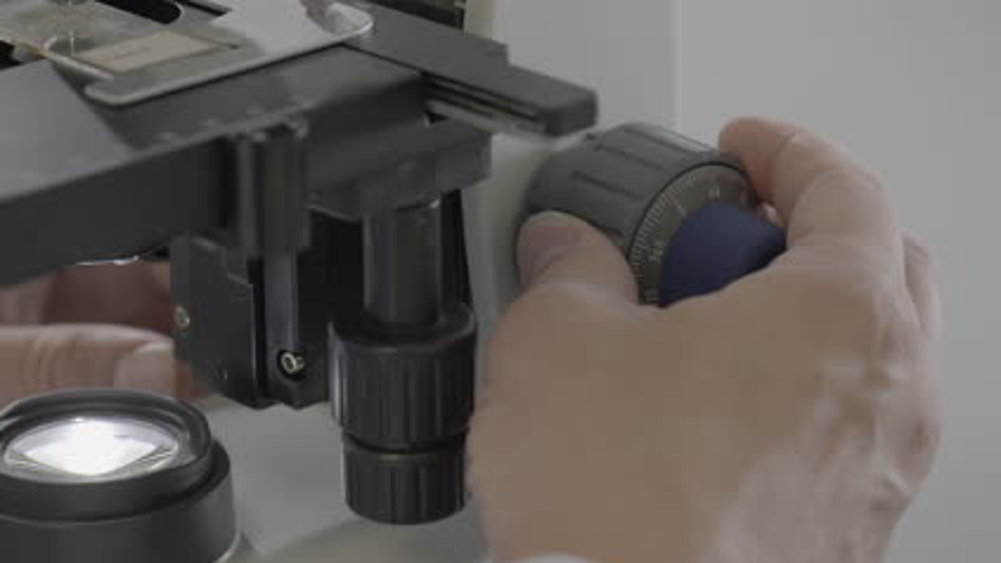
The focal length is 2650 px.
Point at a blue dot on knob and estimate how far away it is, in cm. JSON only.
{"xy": [718, 251], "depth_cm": 53.8}
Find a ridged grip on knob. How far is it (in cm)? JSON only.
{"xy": [663, 209], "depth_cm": 54.0}
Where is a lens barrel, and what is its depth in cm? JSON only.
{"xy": [88, 502], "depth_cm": 53.7}
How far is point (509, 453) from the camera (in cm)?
51.8
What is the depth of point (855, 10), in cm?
63.0
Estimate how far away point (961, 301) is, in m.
0.69
